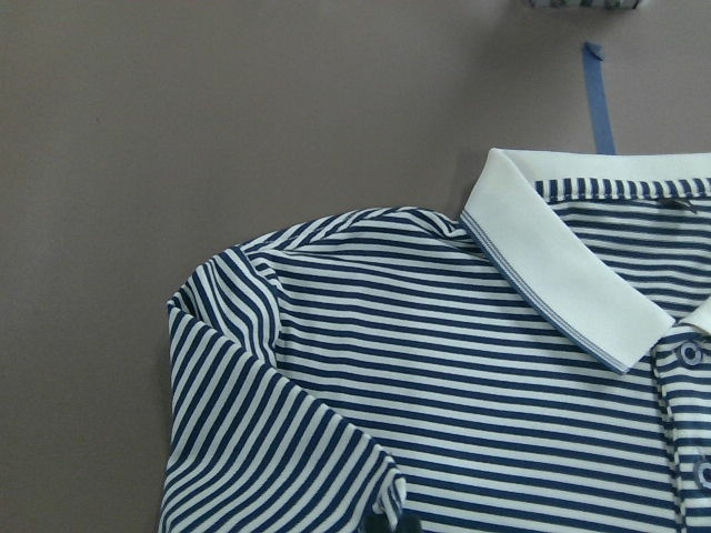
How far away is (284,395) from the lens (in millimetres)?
204

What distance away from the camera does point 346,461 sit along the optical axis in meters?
0.194

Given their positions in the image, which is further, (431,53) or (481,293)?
(431,53)

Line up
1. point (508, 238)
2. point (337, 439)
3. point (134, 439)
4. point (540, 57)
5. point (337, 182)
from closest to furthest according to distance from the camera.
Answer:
point (337, 439), point (134, 439), point (508, 238), point (337, 182), point (540, 57)

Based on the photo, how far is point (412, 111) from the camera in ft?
0.940

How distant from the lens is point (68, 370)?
0.230 metres

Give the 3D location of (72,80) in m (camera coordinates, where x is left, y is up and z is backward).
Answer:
(0.164, 0.110, -0.299)

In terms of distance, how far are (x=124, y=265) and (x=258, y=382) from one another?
3.80 inches

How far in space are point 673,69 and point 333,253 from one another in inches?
8.92

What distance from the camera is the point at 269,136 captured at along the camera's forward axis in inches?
11.06

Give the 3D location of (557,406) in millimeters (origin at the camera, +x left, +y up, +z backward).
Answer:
(-85, -58, -218)

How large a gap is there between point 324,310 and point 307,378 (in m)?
0.032

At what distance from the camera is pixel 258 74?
11.76 inches

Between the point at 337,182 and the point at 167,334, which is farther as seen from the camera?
the point at 337,182

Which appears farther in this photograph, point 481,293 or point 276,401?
point 481,293

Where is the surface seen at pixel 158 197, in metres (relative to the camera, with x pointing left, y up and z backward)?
(0.102, 0.037, -0.266)

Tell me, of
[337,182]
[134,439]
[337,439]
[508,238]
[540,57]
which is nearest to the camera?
[337,439]

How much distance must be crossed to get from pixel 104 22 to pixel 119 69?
1.64 inches

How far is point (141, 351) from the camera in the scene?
0.764 ft

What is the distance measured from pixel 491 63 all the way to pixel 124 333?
245mm

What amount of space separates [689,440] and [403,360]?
11.8 cm

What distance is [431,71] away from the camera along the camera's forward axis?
0.976ft

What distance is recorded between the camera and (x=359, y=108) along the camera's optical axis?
0.288m
